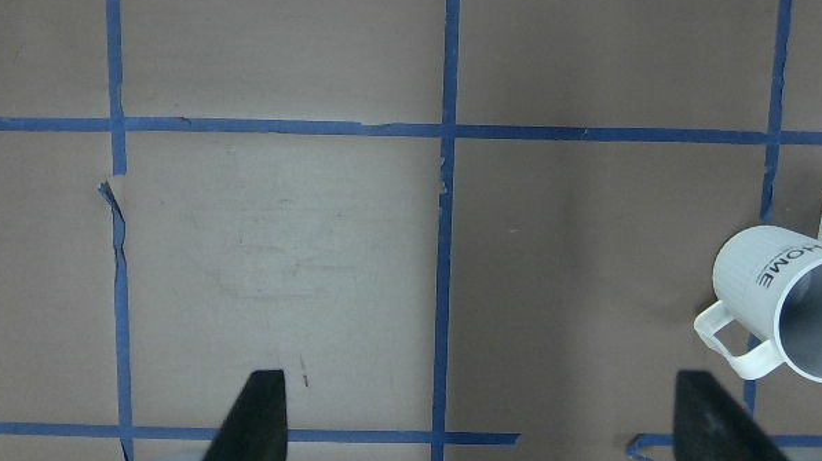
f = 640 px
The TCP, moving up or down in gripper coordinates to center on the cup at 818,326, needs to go 9.3 centimetres down.
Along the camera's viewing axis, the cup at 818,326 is 44.8 centimetres out.
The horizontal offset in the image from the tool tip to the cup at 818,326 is 26.1 centimetres to the right.
